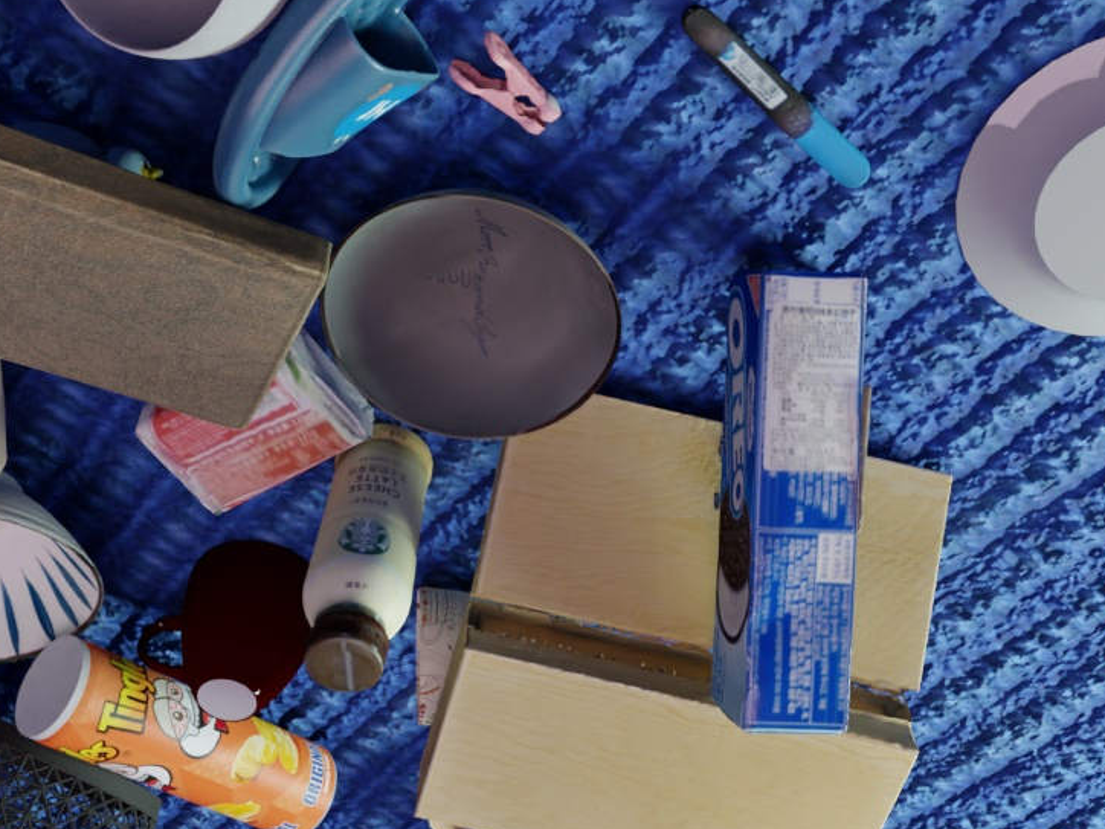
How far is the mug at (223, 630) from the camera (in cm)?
84.9
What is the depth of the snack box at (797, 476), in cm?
70.0
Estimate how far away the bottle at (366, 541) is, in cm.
74.8
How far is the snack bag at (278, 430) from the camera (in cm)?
78.6
